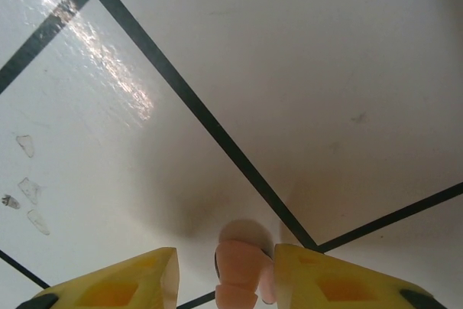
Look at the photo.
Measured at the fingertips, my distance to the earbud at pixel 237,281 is 0.007 metres.
